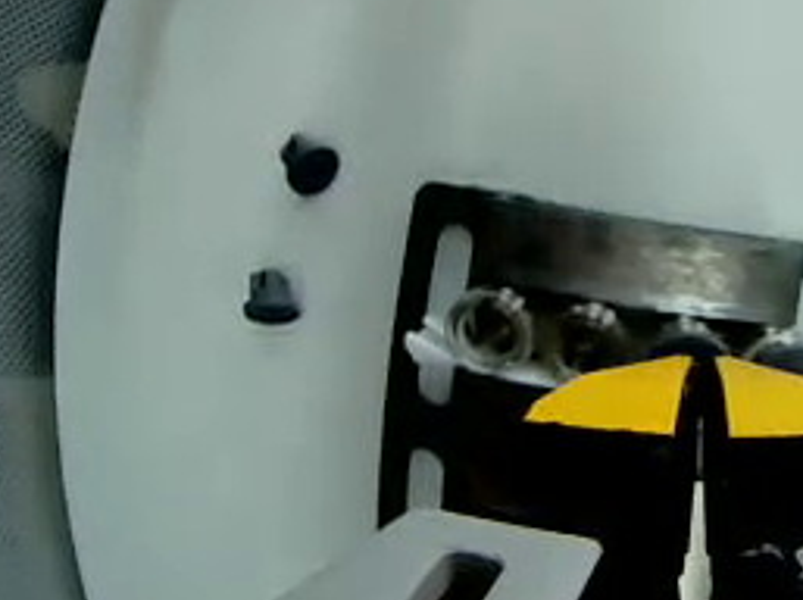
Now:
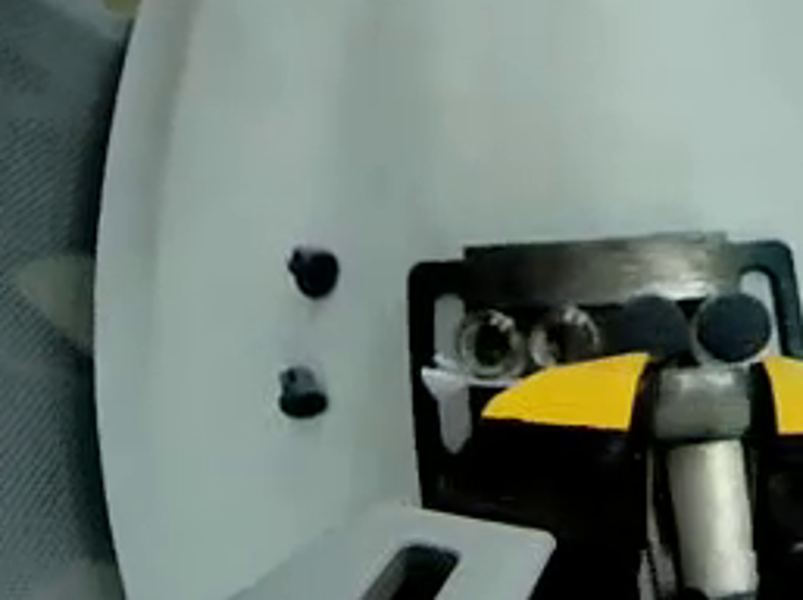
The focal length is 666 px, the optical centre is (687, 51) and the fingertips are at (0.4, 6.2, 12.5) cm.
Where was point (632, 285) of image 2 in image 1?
[679, 292]
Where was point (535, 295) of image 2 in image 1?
[559, 277]
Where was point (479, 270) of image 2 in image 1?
[501, 214]
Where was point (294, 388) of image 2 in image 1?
[263, 295]
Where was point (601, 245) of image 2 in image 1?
[650, 231]
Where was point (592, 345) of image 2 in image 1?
[621, 348]
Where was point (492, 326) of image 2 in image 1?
[495, 308]
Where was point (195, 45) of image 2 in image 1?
out of view
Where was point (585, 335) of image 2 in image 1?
[611, 338]
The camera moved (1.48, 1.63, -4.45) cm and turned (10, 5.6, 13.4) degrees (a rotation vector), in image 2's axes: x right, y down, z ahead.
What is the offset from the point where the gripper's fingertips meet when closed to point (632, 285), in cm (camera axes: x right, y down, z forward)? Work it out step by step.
In image 1: (679, 292)
Lens distortion: small
Without the rotation = (679, 292) rotated by (-10, -5.6, -13.4) degrees = (686, 436)
Shift in y = 436 - 285 = 151 px
Pixels from centre = 436 - 51 = 385 px
Depth = (focal length * move down - pixels from centre * move ahead) / shift = (666 * 1.63 - 385 * (-4.45)) / 151 = (1085.58 - (-1713.25)) / 151 = 2798.83 / 151 = 18.5 cm
Right of the camera ≈ -1.6 cm
Down from the camera ≈ 6.8 cm
Offset = (right, down, depth) - fingertips = (-1.6, 6.8, 18.5) - (0.4, 6.2, 12.5) = (-2.0, 0.6, 6.0) cm
Between the fingers? no
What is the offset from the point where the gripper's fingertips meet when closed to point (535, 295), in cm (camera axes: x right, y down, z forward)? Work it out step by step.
In image 1: (559, 277)
Lens distortion: significant, but it mostly cancels in the depth
Without the rotation = (559, 277) rotated by (-10, -5.6, -13.4) degrees = (554, 457)
Shift in y = 457 - 295 = 162 px
Pixels from centre = 457 - 51 = 406 px
Depth = (focal length * move down - pixels from centre * move ahead) / shift = (666 * 1.63 - 406 * (-4.45)) / 162 = (1085.58 - (-1806.7)) / 162 = 2892.28 / 162 = 17.9 cm
Right of the camera ≈ -4.4 cm
Down from the camera ≈ 7.0 cm
Offset = (right, down, depth) - fingertips = (-4.4, 7.0, 17.9) - (0.4, 6.2, 12.5) = (-4.8, 0.8, 5.4) cm
Between the fingers? no
